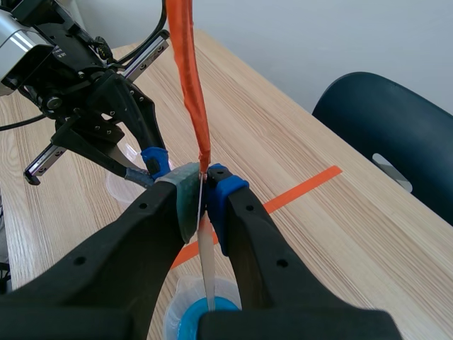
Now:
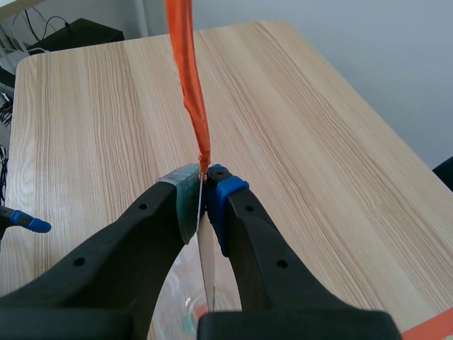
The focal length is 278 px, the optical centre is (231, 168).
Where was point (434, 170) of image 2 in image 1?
[313, 111]
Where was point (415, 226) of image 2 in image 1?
[289, 140]
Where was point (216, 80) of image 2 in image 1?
[147, 75]
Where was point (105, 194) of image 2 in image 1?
[73, 157]
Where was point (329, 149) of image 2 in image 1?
[231, 106]
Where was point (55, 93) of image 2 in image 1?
[23, 102]
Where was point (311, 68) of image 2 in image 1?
[218, 57]
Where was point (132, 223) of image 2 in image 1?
on the gripper
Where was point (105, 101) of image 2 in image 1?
hidden
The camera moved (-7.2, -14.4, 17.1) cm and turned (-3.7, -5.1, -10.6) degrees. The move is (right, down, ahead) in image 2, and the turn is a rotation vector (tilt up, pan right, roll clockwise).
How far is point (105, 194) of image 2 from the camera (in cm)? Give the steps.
Match in image 1: (73, 157)
Lens distortion: small
With the camera's turn undone = (73, 157) rotated by (3.7, 5.1, 10.6) degrees = (109, 114)
Parallax in y = 114 − 194 = -80 px
Pixels from centre = 114 − 168 = -54 px
Depth = (focal length × move down − pixels from centre × move ahead) / parallax = (278 × (-14.4) − (-54) × 17.1) / (-80) = (-4003.2 − (-923.4)) / (-80) = -3079.8 / (-80) = 38.5 cm
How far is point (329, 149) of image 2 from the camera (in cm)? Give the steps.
Match in image 1: (231, 106)
Lens distortion: small
With the camera's turn undone = (231, 106) rotated by (3.7, 5.1, 10.6) degrees = (269, 90)
Parallax in x = 269 − 329 = -60 px
Pixels from centre = 269 − 231 = 38 px
Depth = (focal length × move right − pixels from centre × move ahead) / parallax = (278 × (-7.2) − 38 × 17.1) / (-60) = (-2001.6 − 649.8) / (-60) = -2651.4 / (-60) = 44.2 cm
